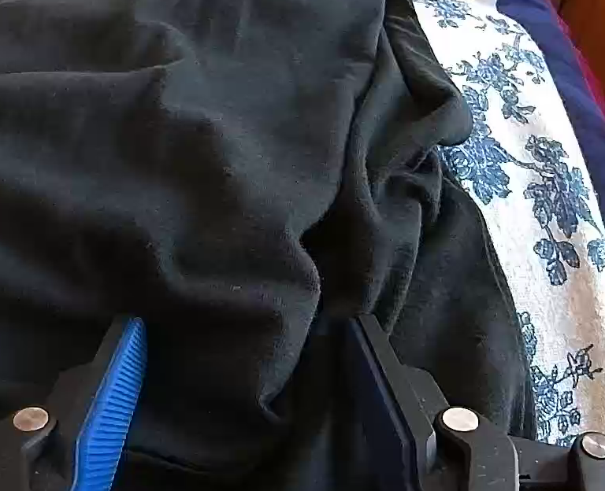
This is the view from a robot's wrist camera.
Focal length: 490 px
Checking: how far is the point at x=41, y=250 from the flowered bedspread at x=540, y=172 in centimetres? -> roughly 17.6 cm
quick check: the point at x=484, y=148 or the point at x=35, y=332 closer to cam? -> The closer one is the point at x=35, y=332.
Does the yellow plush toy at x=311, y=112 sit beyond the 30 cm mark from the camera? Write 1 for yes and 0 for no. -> I can't tell, because I don't see any yellow plush toy.
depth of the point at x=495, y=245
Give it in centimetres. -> About 15.4 cm from the camera.
